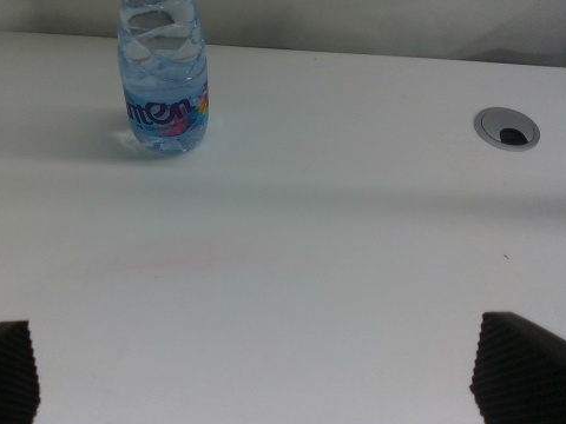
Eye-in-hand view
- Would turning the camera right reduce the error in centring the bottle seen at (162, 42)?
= no
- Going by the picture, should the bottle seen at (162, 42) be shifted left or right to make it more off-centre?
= left
